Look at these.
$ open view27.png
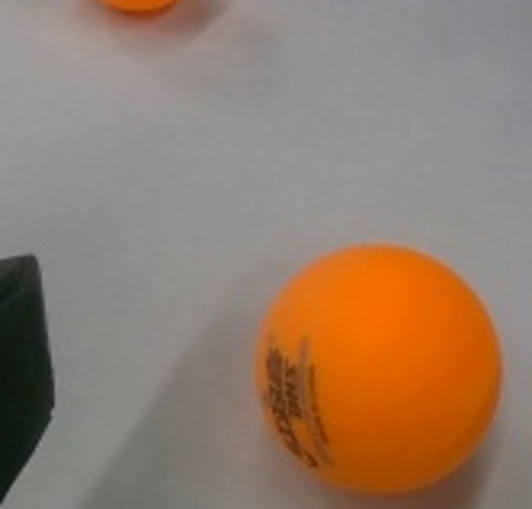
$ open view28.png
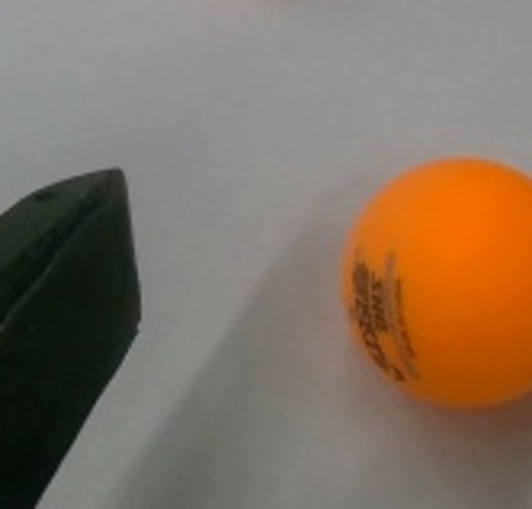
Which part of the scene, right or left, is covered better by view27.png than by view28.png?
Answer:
right
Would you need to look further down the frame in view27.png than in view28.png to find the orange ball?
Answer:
yes
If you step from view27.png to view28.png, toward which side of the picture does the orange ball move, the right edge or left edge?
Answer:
right edge
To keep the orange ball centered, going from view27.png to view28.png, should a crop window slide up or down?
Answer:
up
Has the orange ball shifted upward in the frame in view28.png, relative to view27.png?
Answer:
yes
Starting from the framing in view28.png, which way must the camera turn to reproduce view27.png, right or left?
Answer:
right
